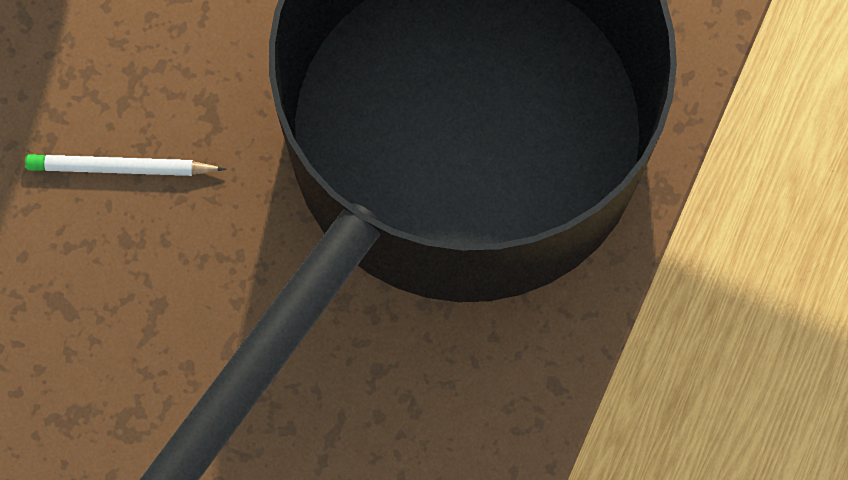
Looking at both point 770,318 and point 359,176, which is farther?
point 770,318

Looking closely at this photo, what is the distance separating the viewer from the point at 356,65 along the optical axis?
104.8 centimetres

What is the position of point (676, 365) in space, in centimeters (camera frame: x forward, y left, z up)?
(175.9, -23.3, -11.6)

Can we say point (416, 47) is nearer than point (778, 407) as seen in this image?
Yes

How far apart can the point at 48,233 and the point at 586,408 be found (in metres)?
0.303

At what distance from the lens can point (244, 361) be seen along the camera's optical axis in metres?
0.873

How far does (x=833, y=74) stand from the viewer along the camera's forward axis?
183.7 cm

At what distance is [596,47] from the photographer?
105.2cm

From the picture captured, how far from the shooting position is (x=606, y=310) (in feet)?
3.331

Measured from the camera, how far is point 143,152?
1039 mm

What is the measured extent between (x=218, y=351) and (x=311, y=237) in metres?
0.079

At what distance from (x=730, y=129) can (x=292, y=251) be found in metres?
0.884

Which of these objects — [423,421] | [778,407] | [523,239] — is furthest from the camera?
[778,407]

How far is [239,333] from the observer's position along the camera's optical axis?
101.1 centimetres

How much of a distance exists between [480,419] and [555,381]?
0.045 metres

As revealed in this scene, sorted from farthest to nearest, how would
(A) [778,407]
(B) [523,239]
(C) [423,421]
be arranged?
1. (A) [778,407]
2. (C) [423,421]
3. (B) [523,239]

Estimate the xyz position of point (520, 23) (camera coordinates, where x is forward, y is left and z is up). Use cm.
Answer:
(105.5, -5.4, 12.0)

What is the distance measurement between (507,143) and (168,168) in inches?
7.25

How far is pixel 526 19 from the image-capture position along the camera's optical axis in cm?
105.6

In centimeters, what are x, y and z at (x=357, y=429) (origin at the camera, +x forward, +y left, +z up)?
(99.8, 3.5, -9.9)

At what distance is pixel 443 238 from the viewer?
40.23 inches

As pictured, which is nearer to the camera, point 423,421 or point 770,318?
point 423,421

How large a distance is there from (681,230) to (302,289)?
3.125ft
